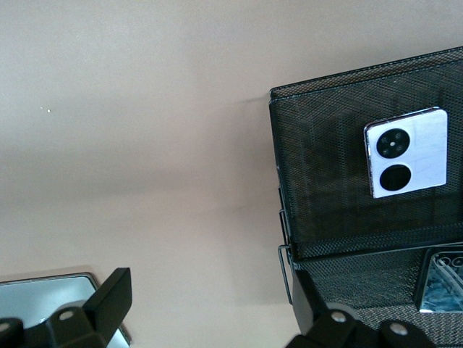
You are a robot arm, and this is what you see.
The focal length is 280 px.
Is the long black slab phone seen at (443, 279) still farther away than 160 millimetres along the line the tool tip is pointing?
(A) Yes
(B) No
B

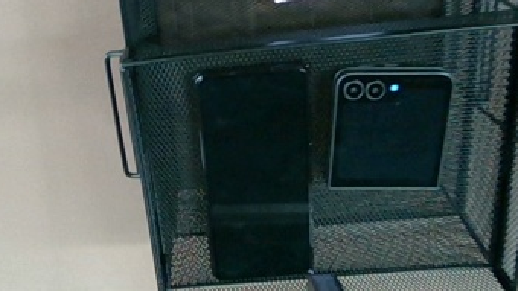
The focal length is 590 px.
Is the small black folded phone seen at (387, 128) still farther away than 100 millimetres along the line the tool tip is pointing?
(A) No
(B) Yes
B

